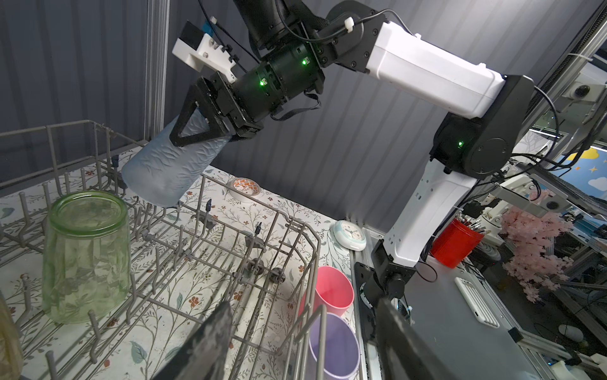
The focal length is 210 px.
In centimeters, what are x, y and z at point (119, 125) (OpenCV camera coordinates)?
(-52.8, -17.1, 60.7)

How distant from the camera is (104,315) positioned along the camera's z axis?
28.2 centimetres

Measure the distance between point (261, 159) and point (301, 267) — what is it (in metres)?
0.376

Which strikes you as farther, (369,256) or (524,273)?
(524,273)

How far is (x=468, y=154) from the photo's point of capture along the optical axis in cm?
31.1

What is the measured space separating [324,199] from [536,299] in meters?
3.007

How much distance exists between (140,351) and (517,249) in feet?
10.928

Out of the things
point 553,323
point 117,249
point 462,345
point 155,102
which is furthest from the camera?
point 553,323

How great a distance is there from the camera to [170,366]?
61 millimetres

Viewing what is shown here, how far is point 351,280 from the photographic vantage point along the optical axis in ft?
1.787

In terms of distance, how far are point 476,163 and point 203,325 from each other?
38.8cm

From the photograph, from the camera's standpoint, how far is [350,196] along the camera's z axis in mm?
754

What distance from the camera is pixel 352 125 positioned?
2.122ft

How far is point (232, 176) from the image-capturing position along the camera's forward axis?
716 mm

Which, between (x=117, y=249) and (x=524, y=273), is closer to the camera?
(x=117, y=249)

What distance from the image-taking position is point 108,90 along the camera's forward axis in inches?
21.21

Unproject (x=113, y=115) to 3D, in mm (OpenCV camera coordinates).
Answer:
(-519, -189, 577)
